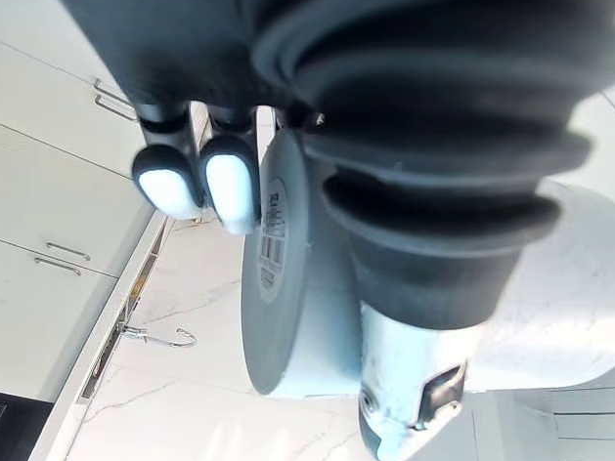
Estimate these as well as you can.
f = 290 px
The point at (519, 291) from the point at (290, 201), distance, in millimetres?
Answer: about 86 millimetres
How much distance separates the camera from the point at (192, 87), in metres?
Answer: about 0.079 metres
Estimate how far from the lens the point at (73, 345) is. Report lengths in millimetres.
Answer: about 858 millimetres
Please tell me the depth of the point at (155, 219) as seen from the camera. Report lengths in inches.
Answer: about 41.9 inches
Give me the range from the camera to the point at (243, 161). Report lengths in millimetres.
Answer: about 101 millimetres
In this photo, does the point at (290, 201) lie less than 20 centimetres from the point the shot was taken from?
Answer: yes
